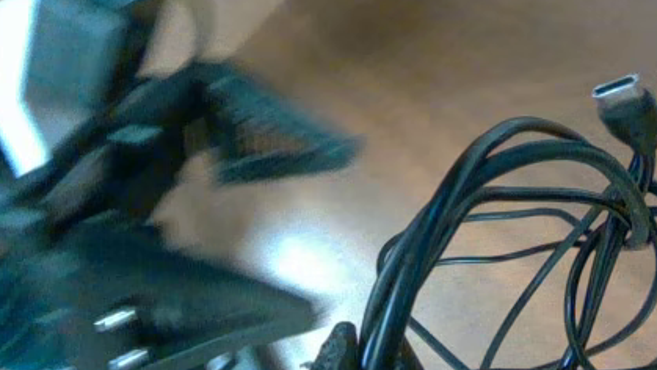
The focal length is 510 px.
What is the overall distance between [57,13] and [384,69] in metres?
0.55

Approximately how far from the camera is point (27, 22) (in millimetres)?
160

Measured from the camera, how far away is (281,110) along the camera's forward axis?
253 mm

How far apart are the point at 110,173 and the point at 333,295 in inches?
14.96

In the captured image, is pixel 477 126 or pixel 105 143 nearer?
pixel 105 143

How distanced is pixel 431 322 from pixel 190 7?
24.99 inches

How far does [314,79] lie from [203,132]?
19.81 inches

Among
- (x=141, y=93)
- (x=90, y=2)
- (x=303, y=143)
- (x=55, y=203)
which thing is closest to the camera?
(x=90, y=2)

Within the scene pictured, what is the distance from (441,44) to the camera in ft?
2.07

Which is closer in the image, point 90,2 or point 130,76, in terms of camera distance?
point 90,2

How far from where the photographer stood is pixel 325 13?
0.81 m

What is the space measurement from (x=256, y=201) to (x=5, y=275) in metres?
0.47

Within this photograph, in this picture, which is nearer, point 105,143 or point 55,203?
point 55,203

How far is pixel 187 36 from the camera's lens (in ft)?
2.81

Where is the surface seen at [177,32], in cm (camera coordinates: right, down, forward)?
(-24.3, -25.1, 84.4)

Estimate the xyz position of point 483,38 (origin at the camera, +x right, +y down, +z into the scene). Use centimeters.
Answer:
(18.9, -17.8, 59.5)

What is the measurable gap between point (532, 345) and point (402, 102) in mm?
326

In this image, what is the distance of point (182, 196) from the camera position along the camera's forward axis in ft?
2.61

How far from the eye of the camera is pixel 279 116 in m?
0.25

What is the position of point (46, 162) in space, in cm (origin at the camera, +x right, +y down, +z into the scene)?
(-9.7, -0.8, 18.4)

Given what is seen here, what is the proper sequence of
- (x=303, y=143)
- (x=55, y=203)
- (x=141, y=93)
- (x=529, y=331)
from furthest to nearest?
(x=529, y=331), (x=303, y=143), (x=141, y=93), (x=55, y=203)

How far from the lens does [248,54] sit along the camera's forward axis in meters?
0.88

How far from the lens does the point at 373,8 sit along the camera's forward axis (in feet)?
2.44
